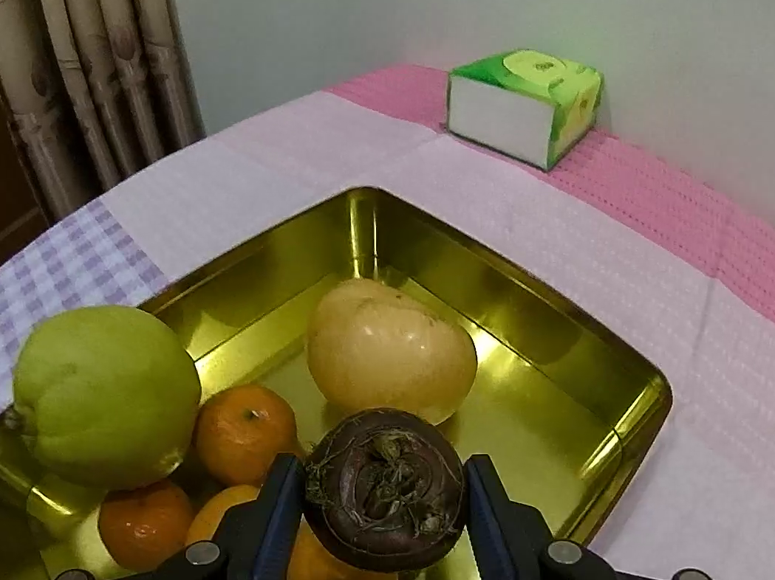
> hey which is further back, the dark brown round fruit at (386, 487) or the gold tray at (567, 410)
gold tray
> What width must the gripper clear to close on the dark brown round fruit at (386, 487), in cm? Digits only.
3.7
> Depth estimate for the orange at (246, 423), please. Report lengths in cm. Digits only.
15.5
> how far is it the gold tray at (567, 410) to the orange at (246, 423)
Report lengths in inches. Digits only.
5.3
